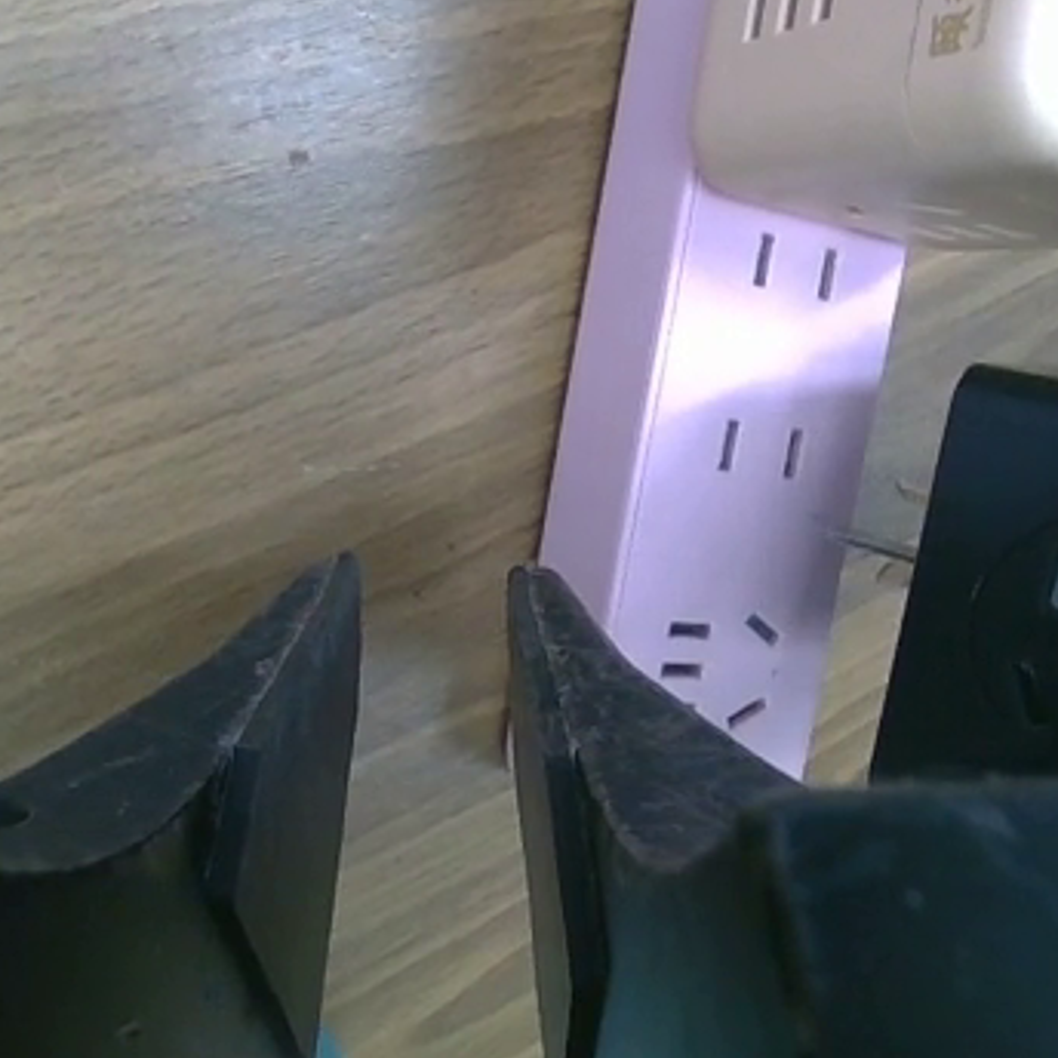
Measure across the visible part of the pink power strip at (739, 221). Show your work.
Real span: about 4.8 cm
Opposite edges: (604, 198), (904, 250)
Span in the image = sqrt((904 - 604)^2 + (250 - 198)^2) = 304 px
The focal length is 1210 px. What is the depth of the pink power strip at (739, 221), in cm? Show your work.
Depth = focal length * real span / span in the image = 1210 * 4.8 / 304 = 19.1 cm
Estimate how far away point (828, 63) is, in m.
0.136
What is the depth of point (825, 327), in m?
0.184
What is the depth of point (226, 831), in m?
0.080
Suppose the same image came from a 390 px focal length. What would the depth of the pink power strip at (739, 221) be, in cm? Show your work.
Depth = focal length * real span / span in the image = 390 * 4.8 / 304 = 6.2 cm
